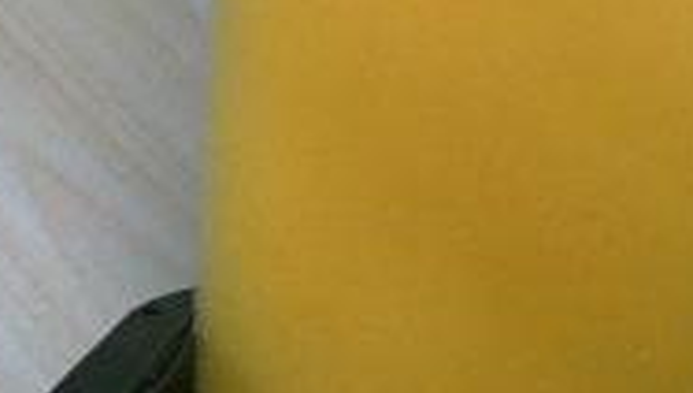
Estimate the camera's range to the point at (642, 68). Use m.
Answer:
0.081 m.
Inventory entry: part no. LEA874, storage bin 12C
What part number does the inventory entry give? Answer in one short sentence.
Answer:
The part number is LEA874.
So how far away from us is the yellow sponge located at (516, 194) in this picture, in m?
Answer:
0.081 m.
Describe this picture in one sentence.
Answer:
A large, blurry yellow object that looks like foam or a sponge fills most of the view, with a pale wood-grain surface at the left and part of a dark object at the lower left.
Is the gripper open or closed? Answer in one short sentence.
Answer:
I can't tell, because only one dark part that may be a gripper finger is in view.
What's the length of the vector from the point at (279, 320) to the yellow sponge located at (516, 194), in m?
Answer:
0.027 m.
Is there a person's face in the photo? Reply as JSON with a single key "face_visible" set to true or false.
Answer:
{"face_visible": false}
